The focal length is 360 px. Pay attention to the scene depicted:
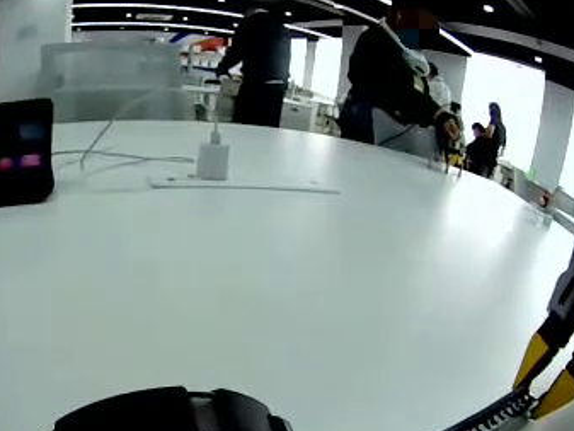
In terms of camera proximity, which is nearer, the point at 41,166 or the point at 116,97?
the point at 41,166

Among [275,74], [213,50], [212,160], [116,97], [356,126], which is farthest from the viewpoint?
[213,50]

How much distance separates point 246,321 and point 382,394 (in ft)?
0.360

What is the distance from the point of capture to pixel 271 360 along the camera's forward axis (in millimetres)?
218

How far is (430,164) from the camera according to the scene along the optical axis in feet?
4.660

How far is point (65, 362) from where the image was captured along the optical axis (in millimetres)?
169

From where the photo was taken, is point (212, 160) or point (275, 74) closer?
point (212, 160)

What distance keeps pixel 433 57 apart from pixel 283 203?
6.585 m

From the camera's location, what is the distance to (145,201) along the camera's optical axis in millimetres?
415

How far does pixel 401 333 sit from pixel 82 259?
279 mm

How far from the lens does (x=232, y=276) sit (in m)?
0.298

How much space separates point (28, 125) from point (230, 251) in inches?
12.08

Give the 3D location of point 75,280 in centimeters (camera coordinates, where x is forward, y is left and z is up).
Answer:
(24.3, 16.3, -4.7)

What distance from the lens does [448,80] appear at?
5.607m

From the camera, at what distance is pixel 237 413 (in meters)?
0.077

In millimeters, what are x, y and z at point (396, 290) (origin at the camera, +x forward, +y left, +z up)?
(347, -112, -68)

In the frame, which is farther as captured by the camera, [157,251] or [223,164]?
[223,164]

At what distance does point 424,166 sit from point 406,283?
3.480ft

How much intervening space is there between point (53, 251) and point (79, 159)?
0.351 meters

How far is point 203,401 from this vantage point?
0.076m

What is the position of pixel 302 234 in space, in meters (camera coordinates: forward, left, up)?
(0.418, -0.018, -0.021)

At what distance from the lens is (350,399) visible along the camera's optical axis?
20.2 cm

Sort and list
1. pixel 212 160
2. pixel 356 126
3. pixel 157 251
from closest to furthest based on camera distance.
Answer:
pixel 157 251
pixel 212 160
pixel 356 126
